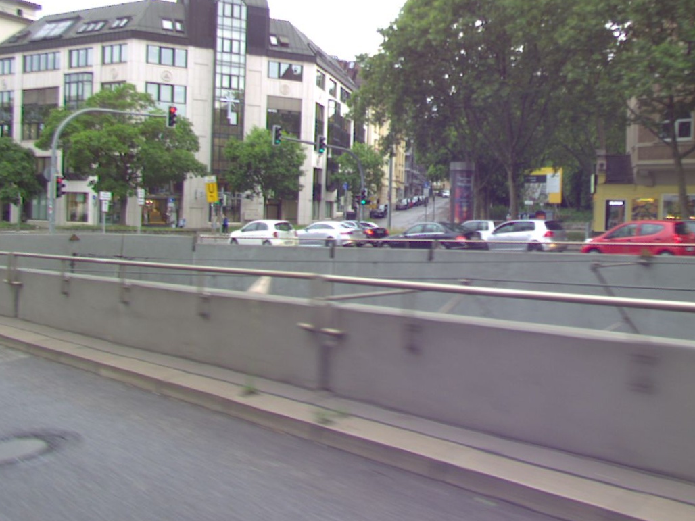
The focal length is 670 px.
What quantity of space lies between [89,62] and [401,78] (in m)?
48.8

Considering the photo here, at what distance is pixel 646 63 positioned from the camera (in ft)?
75.4

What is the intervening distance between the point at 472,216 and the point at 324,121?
140 ft

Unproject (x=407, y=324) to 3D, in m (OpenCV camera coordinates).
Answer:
(1.52, 1.53, 16.67)

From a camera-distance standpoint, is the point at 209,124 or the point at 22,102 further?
the point at 22,102

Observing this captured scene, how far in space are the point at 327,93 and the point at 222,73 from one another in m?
13.8

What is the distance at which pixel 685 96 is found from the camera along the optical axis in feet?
85.6

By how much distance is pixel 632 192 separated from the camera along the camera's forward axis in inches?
1395

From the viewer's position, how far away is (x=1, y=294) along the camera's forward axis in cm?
1039

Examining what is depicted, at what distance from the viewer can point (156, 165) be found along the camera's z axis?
5575 cm

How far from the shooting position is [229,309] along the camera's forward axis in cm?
2184

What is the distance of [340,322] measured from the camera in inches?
722

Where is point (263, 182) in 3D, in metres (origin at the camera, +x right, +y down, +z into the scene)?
(-7.98, -7.50, 67.20)

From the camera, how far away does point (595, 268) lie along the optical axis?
10.6 metres

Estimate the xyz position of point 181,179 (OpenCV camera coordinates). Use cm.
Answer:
(-1433, -705, 6156)

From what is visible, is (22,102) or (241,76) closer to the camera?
(241,76)

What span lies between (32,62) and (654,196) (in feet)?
218

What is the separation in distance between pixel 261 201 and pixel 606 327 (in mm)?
54607

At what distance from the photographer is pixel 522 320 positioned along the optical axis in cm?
1426

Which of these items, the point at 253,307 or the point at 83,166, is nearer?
the point at 253,307

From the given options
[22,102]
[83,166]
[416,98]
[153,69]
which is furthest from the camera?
[22,102]

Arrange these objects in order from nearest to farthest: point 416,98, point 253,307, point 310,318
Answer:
point 310,318 → point 253,307 → point 416,98

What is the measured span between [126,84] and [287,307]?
53741mm
